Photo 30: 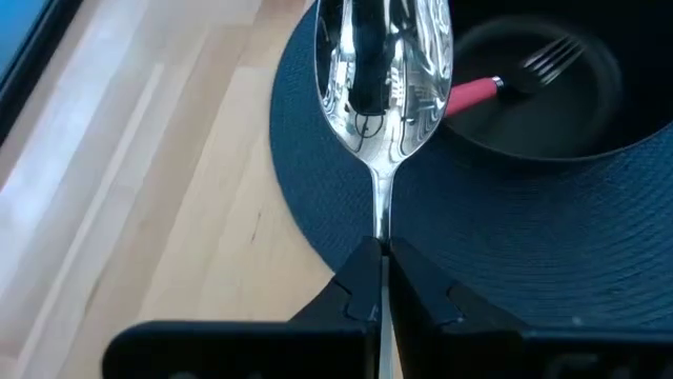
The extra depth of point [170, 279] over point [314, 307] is 20.4 centimeters.
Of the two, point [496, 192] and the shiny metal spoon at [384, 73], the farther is point [496, 192].
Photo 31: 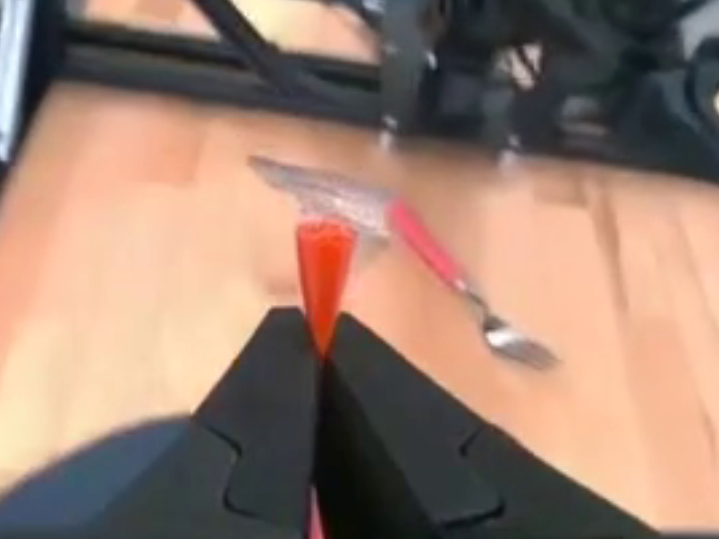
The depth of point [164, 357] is 60.9 centimeters.
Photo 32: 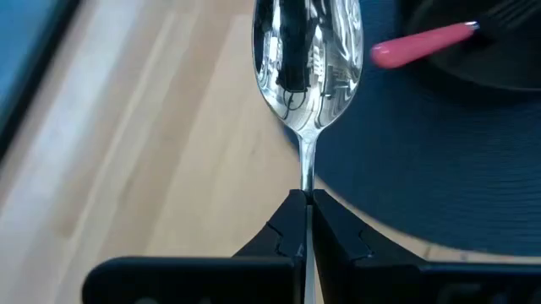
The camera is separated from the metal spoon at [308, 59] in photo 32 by 10.0 centimeters.
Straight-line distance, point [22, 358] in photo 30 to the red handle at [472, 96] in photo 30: 38.8 centimeters.
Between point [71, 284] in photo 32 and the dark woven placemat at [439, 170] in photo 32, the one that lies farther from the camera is point [71, 284] in photo 32.
